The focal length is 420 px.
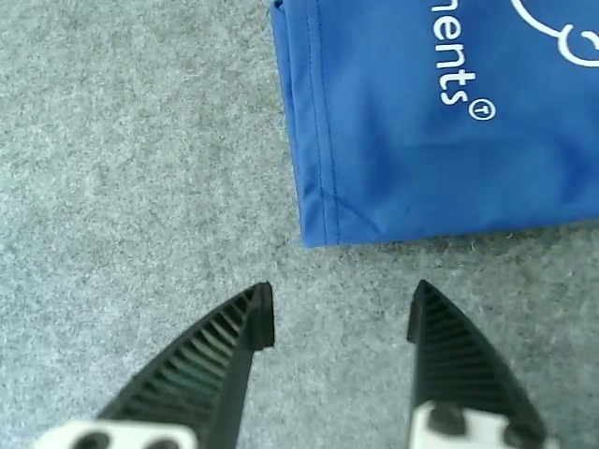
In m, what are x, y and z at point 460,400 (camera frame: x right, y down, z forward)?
(0.032, 0.034, 0.083)

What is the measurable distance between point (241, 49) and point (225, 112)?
3.8cm

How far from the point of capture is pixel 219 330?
0.355 ft

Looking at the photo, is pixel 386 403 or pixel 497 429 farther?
pixel 386 403

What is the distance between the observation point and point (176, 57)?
0.252 meters

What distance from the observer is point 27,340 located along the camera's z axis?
0.263 meters

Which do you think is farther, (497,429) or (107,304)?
(107,304)

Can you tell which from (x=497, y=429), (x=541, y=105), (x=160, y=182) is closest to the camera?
(x=497, y=429)

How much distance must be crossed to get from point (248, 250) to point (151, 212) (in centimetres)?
6.4

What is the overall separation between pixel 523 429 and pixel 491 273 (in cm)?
15.8

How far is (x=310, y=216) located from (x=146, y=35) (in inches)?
6.03

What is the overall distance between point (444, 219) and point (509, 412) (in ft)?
0.460

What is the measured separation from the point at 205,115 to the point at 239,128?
22 millimetres

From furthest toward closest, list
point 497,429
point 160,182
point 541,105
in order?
point 160,182, point 541,105, point 497,429

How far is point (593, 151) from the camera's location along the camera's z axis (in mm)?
202

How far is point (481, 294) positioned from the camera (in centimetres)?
21.8

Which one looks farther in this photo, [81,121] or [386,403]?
[81,121]

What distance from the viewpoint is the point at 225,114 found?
9.69 inches

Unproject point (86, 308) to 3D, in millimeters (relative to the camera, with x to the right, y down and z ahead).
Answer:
(-128, 50, 256)

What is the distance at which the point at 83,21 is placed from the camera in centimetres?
26.5

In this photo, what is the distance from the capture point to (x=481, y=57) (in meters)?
0.210

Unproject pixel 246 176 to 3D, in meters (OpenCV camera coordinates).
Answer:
(-0.030, -0.028, 0.242)

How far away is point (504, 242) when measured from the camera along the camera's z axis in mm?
218
